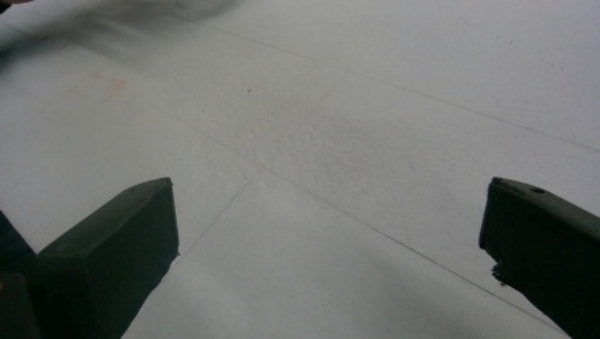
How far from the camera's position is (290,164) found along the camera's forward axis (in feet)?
0.573

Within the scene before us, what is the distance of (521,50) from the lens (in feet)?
0.657

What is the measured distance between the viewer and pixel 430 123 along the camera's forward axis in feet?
0.580

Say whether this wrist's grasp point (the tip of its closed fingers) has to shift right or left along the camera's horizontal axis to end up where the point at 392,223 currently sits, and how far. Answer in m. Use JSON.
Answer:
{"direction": "right", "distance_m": 0.036}

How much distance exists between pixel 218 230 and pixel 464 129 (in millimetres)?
145

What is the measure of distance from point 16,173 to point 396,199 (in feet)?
0.795

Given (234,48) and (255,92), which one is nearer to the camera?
(255,92)

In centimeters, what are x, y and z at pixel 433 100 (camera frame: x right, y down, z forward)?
(8.1, -4.1, 18.6)

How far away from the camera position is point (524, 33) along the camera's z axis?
20.9 cm

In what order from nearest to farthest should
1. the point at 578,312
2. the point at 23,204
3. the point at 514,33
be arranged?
the point at 578,312 → the point at 23,204 → the point at 514,33

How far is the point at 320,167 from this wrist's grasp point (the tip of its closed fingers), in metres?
0.059

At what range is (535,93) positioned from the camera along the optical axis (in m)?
0.178

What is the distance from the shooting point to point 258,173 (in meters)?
0.175

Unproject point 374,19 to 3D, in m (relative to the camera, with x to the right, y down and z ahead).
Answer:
(0.059, -0.119, 0.243)

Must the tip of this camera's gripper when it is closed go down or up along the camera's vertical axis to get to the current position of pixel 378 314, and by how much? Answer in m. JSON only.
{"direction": "down", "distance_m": 0.053}

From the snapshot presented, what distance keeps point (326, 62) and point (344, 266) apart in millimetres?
146

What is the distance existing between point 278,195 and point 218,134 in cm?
6.2

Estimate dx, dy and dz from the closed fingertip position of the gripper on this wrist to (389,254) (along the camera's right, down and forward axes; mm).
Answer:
(32, 32, 26)

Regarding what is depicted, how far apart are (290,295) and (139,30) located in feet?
0.927

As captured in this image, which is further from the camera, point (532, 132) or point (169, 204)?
point (532, 132)

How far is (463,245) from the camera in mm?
136

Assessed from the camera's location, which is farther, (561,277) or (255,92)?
(255,92)

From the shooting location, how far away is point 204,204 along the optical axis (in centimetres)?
16.8

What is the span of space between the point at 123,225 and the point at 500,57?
0.232 m

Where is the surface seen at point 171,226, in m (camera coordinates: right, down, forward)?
(-0.035, 0.016, 0.085)

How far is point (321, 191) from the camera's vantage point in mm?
162

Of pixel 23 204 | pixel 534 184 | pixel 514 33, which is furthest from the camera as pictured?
pixel 514 33
